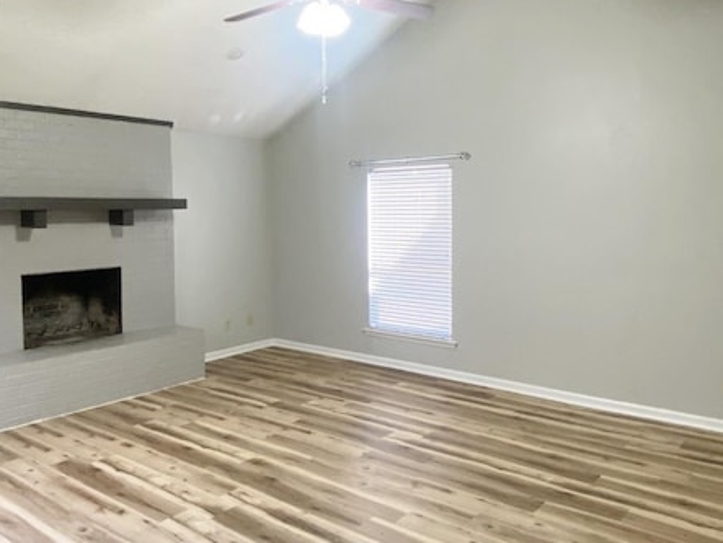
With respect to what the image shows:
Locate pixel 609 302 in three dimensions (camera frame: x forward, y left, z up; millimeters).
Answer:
(4508, -1861, -231)

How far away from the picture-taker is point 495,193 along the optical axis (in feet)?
16.6

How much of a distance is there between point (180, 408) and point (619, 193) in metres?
3.72

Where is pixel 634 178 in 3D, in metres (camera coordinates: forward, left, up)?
(4.32, -1.97, 0.67)

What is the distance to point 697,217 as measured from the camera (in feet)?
13.3

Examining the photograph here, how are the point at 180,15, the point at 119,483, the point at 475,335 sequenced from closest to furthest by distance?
1. the point at 119,483
2. the point at 180,15
3. the point at 475,335

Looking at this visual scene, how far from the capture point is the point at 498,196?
5029 millimetres

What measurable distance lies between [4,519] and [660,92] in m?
4.70

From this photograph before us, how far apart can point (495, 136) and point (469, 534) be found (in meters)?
3.22

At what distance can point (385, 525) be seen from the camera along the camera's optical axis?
301cm

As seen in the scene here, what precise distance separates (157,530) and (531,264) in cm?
326

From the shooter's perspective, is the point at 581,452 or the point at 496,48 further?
the point at 496,48

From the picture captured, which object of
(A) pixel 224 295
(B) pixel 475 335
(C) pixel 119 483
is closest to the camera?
(C) pixel 119 483

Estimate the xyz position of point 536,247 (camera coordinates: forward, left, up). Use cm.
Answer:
(485, -140, 20)

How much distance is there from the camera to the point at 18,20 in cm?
403

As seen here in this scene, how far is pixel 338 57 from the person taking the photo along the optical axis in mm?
5683

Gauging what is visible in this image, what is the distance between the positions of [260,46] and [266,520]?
12.3ft

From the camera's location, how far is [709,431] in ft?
13.4

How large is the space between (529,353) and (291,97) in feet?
11.1

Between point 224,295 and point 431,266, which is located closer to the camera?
point 431,266

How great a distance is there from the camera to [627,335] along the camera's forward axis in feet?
14.6

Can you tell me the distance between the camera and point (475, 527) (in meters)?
2.96
